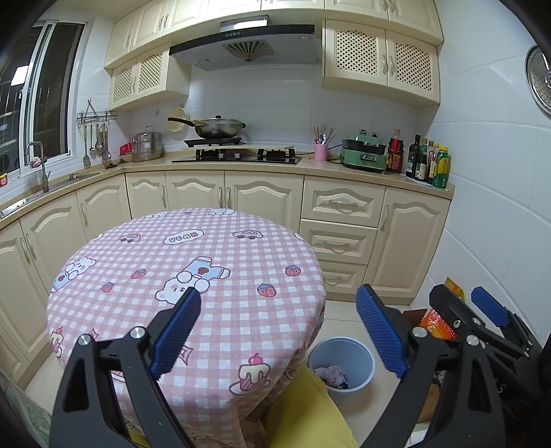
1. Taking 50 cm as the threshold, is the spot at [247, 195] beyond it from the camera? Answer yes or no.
yes
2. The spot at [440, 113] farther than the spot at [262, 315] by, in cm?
59.7 cm
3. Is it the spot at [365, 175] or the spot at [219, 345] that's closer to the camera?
the spot at [219, 345]
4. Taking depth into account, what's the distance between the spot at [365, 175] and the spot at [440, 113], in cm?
75.0 cm
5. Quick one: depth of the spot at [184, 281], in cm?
31.4 cm
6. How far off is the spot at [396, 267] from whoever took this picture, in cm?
107.4 cm
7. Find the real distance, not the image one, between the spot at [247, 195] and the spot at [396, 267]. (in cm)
92.7 cm
